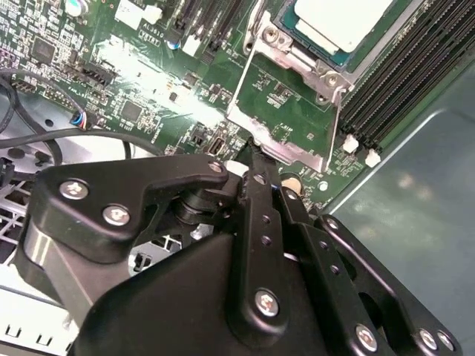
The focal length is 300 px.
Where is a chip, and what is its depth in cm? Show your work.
Position in the image: (41, 50)
Edge pixels: (32, 47), (53, 54)
Apparent span = √((53 − 32)² + (54 − 47)²) = 22 px
True span ≈ 1.2 cm
Depth = focal length × true span ÷ apparent span = 300 × 1.2 ÷ 22 = 16.4 cm
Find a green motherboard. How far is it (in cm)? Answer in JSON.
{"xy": [152, 92], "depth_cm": 18.6}
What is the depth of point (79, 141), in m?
0.218
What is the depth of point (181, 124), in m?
0.198
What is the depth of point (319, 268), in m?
0.082
